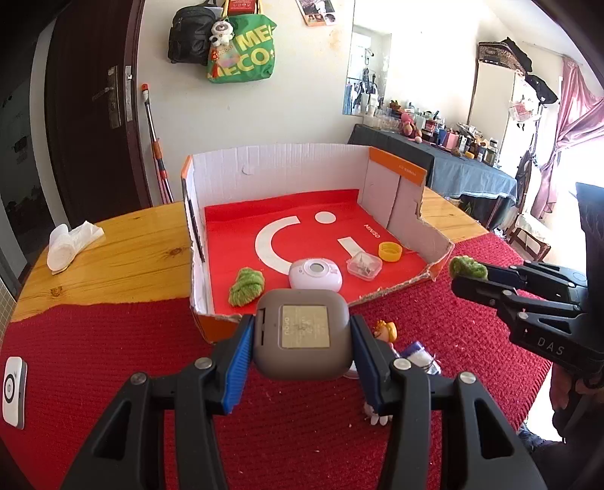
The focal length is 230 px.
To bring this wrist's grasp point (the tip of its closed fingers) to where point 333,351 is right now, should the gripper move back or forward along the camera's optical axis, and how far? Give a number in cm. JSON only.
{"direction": "back", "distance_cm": 3.0}

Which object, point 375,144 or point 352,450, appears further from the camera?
point 375,144

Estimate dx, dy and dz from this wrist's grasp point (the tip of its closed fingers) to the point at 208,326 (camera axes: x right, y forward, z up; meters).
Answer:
(-0.073, 0.034, -0.016)

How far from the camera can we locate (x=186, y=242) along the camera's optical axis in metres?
0.300

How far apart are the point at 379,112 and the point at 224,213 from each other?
1348 mm

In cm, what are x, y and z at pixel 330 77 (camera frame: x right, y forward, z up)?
(15.9, 102.4, 106.9)

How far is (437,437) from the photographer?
4.84 inches

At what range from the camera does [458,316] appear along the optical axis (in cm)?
22.1

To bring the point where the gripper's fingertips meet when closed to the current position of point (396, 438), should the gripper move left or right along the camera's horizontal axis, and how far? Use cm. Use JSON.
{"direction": "right", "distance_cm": 2.5}

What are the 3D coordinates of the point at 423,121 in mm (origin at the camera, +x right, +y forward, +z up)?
(774, 1132, 898)

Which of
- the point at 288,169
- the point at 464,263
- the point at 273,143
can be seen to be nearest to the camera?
the point at 464,263

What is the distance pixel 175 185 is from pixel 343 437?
1409 millimetres

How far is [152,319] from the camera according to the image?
0.195 meters

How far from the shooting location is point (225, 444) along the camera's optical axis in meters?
0.121

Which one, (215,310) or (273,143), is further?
(273,143)

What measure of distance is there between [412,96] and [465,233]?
4.725ft

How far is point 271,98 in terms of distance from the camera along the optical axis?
1.032 meters

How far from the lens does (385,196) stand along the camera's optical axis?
1.098ft

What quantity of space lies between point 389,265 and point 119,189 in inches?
41.79

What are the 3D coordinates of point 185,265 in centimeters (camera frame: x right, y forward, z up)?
(-14.7, 26.5, -0.4)

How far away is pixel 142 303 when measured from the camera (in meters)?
0.208

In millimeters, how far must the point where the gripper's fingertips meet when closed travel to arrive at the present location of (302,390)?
73

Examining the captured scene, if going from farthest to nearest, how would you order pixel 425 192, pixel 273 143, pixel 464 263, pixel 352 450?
pixel 273 143, pixel 425 192, pixel 464 263, pixel 352 450

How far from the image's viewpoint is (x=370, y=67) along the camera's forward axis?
1019 millimetres

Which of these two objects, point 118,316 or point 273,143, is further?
point 273,143

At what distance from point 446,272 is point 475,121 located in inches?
83.43

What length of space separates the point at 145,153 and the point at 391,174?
4.107ft
